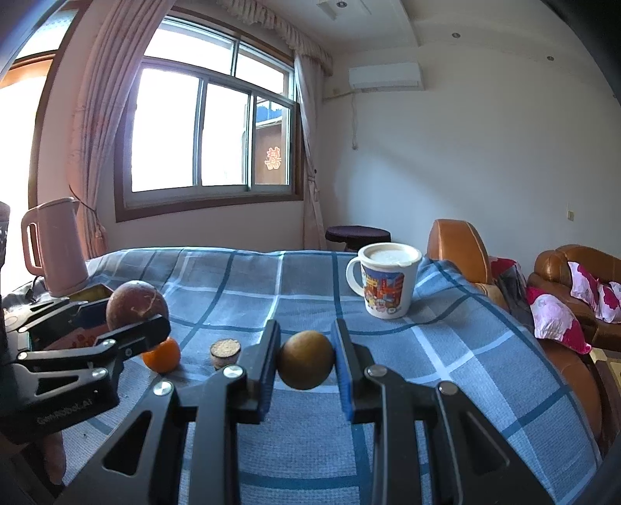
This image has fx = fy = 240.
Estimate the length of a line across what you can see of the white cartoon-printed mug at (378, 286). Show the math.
Real span: about 12.2 cm
Edges: (371, 315), (390, 242)
Span in the image = sqrt((390 - 371)^2 + (315 - 242)^2) = 75 px
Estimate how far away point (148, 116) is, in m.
1.04
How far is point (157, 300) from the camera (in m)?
0.14
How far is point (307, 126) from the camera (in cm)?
213.5
